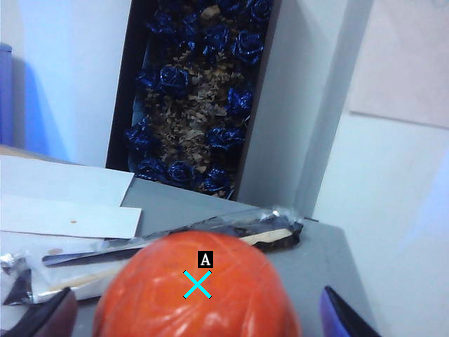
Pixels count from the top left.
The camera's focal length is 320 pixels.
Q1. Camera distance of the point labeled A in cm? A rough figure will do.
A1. 10 cm.

